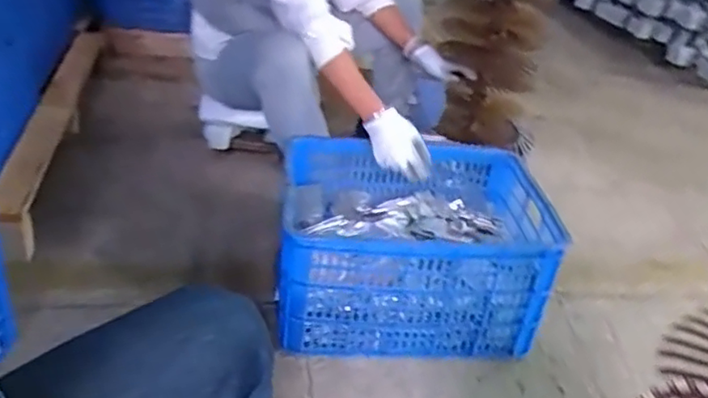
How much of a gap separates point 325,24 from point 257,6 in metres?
0.214

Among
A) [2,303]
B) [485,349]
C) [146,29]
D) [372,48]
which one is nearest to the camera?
[2,303]

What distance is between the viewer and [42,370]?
0.494 m

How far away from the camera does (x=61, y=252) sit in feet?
4.284

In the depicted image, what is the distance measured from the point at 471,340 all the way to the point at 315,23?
2.176 feet

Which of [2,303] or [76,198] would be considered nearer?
[2,303]

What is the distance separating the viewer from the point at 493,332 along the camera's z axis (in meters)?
1.100

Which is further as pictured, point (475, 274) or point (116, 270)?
point (116, 270)

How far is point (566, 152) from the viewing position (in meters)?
2.007

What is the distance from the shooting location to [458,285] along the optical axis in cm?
104.5

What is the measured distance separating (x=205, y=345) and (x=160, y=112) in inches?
52.91

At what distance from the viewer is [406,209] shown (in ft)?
4.295

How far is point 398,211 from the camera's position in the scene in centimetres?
130.8

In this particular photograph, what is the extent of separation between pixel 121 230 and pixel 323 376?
22.21 inches

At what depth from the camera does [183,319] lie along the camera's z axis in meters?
0.511

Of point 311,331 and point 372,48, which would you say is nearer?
point 311,331

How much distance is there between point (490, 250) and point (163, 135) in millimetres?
976

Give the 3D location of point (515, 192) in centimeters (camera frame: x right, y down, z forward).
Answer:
(33.2, -1.4, 128.1)

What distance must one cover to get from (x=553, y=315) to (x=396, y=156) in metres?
0.444

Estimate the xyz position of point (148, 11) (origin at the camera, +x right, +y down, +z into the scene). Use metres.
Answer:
(-0.608, -0.555, 1.890)

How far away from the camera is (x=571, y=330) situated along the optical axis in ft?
3.991

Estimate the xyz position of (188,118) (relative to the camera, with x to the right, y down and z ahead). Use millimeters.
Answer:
(-444, -217, 1718)

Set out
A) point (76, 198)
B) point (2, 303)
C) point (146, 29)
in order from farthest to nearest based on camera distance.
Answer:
point (146, 29) > point (76, 198) > point (2, 303)
